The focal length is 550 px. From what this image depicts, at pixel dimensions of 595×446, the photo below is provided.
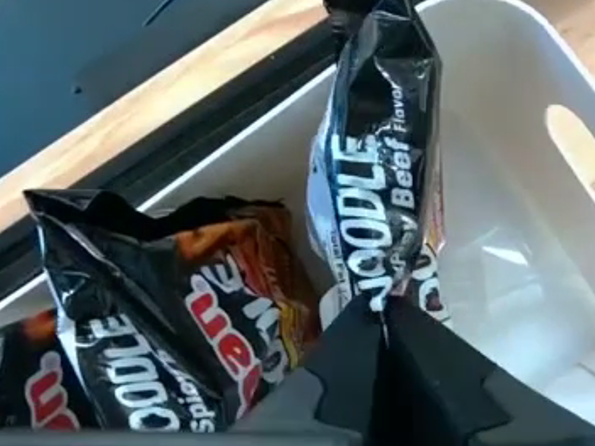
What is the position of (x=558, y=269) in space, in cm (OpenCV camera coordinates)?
(10.1, 1.8, 20.5)

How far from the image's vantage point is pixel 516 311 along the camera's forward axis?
0.207 m

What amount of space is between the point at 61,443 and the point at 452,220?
190mm

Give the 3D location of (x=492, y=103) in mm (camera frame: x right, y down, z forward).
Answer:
(72, -44, 198)

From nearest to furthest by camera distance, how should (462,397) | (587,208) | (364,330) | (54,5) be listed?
(462,397), (364,330), (587,208), (54,5)

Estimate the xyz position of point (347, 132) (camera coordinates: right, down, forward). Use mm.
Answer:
(9, -16, 97)

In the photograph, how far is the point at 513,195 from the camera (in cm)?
20.7

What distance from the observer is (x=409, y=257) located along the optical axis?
0.097 metres

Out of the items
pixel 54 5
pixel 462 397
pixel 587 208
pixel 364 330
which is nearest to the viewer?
pixel 462 397

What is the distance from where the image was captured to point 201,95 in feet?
0.691

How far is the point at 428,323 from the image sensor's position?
0.295 feet

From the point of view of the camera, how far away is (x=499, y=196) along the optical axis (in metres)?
0.207

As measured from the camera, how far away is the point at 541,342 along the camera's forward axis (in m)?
0.206

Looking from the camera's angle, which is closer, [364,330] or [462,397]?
[462,397]

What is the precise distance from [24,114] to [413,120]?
1.131 meters

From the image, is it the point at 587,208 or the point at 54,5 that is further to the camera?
the point at 54,5

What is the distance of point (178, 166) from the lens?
0.214m

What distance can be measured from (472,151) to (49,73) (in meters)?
1.042

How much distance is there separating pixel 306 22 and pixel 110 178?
0.095m

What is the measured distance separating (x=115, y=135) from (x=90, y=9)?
0.967 meters

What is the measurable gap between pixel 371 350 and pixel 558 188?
15.6 cm

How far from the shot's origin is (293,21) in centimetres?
20.5

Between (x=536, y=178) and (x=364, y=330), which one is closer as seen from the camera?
(x=364, y=330)
